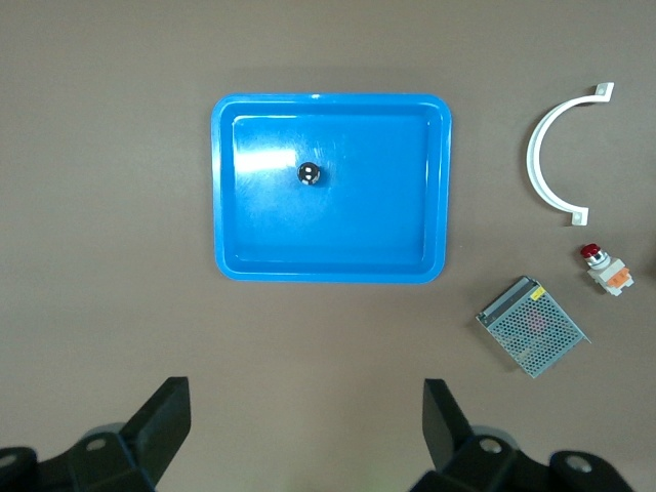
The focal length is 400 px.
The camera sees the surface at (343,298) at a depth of 61.7 cm.
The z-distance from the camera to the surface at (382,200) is 59.2 cm.
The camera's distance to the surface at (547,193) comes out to 56.4 cm.
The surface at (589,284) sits 60.5 cm from the camera.
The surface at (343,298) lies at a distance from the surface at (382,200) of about 16.2 cm.
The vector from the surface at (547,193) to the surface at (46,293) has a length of 78.0 cm.
